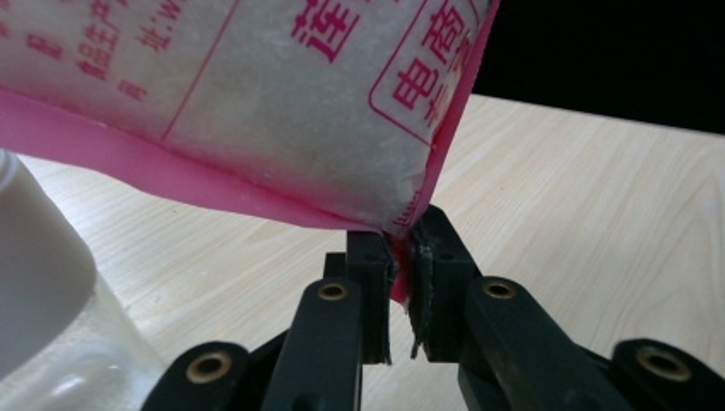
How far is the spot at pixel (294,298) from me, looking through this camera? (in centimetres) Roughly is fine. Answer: Its depth is about 17 cm.
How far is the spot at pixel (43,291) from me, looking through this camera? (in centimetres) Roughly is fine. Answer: Its depth is about 8 cm.
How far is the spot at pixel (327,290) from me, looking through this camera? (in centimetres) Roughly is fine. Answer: Its depth is about 7 cm.
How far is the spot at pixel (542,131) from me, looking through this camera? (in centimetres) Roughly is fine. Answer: Its depth is about 30 cm.
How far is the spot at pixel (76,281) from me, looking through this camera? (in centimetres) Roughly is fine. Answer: Its depth is about 9 cm.
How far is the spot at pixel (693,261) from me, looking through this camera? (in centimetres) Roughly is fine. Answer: Its depth is about 17 cm.
